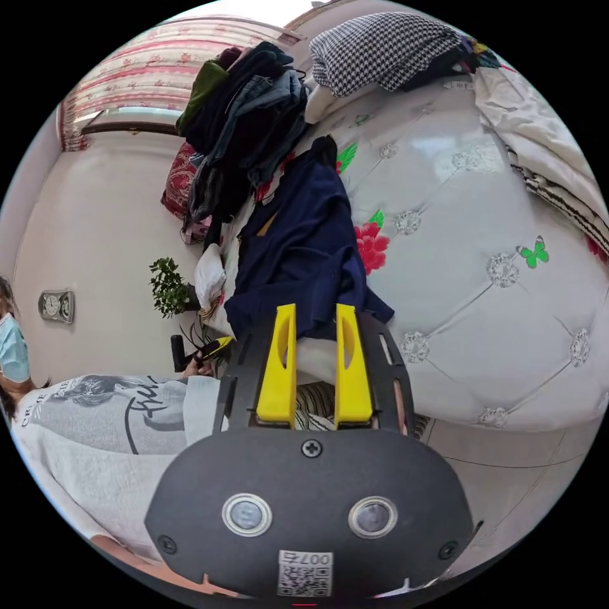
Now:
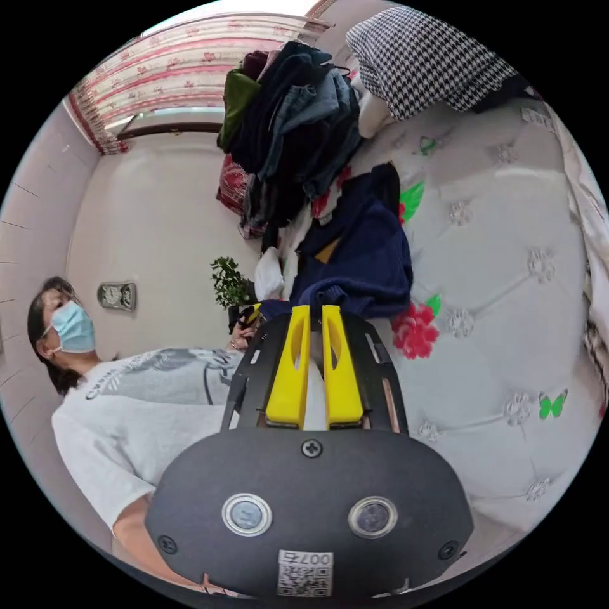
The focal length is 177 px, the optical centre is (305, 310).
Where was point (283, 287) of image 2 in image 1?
[224, 280]
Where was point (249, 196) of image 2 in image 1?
[194, 190]
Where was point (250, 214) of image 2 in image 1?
[194, 206]
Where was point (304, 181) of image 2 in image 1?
[250, 167]
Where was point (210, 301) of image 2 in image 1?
[149, 308]
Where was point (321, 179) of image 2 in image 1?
[266, 166]
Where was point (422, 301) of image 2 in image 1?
[365, 221]
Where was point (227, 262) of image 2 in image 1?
[167, 264]
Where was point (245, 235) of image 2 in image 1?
[187, 239]
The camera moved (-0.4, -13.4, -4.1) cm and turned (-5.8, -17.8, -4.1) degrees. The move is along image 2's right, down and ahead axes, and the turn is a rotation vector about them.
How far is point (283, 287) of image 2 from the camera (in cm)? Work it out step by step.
Same point in image 1: (224, 280)
Lens distortion: small
Corrected for the turn = (224, 280) rotated by (5.8, 17.8, 4.1) degrees = (286, 261)
Shift in y = 261 − 287 = -26 px
Pixels from centre = 261 − 310 = -49 px
Depth = (focal length × move down − pixels from centre × move ahead) ÷ shift = (177 × (-13.4) − (-49) × (-4.1)) ÷ (-26) = (-2371.8 − 200.9) ÷ (-26) = -2572.7 ÷ (-26) = 98.9 cm
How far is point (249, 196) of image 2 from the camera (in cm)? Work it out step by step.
Same point in image 1: (194, 190)
Lens distortion: too large to triangulate
Estimated depth ≈ 74.6 cm
